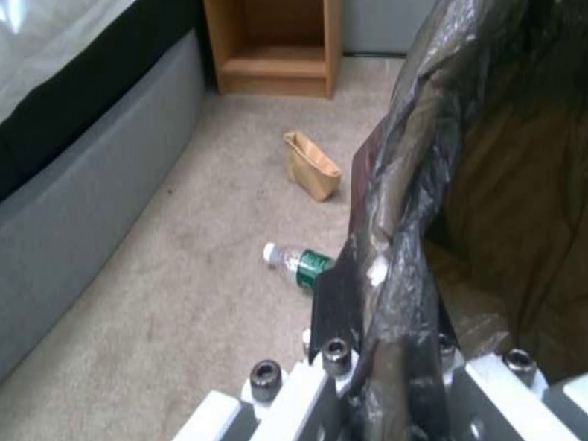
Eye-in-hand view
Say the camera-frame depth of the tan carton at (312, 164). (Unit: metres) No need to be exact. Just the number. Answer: 0.85
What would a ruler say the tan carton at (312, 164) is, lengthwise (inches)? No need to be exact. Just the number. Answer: 7
